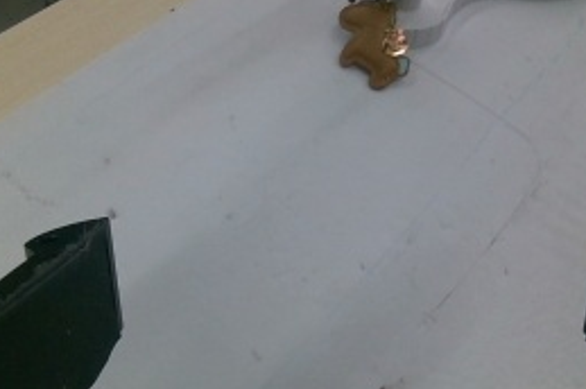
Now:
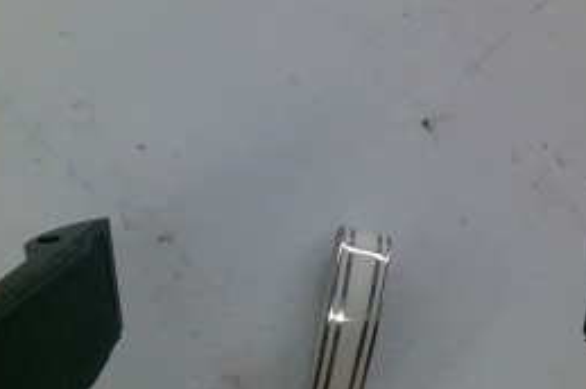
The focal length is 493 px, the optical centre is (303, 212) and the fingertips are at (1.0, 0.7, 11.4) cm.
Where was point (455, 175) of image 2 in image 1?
out of view
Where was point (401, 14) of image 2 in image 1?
[358, 267]
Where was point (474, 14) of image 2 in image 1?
[429, 257]
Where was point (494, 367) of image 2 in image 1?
out of view
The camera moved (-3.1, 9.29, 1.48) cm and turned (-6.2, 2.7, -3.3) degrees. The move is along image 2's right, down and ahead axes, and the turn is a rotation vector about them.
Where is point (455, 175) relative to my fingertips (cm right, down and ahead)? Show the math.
Match in image 1: out of view, so can't triangulate
Estimated depth ≈ 19.8 cm
Right of the camera = (x - centre x) × depth / focal length = (455 - 303) × 19.8 / 493 = 6.1 cm
Down from the camera = (y - centre y) × depth / focal length = (175 - 212) × 19.8 / 493 = -1.5 cm
Offset = (right, down, depth) - fingertips = (6.1, -1.5, 19.8) - (1.0, 0.7, 11.4) = (5.1, -2.2, 8.4) cm
Between the fingers? no
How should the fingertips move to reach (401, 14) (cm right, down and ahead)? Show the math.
Match in image 1: (358, 267)
Lens distortion: small
Corrected for the turn = (358, 267) rotated by (6.2, -2.7, 3.3) degrees = (333, 216)
Parallax in y = 216 - 14 = 202 px
Pixels from centre = 216 - 212 = 4 px
Depth = (focal length × move down - pixels from centre × move ahead) / parallax = (493 × 9.29 - 4 × 1.48) / 202 = (4579.97 - 5.92) / 202 = 4574.05 / 202 = 22.6 cm
Right of the camera = (x - centre x) × depth / focal length = (401 - 303) × 22.6 / 493 = 4.5 cm
Down from the camera = (y - centre y) × depth / focal length = (14 - 212) × 22.6 / 493 = -9.1 cm
Offset = (right, down, depth) - fingertips = (4.5, -9.1, 22.6) - (1.0, 0.7, 11.4) = (3.5, -9.8, 11.2) cm
Between the fingers? no
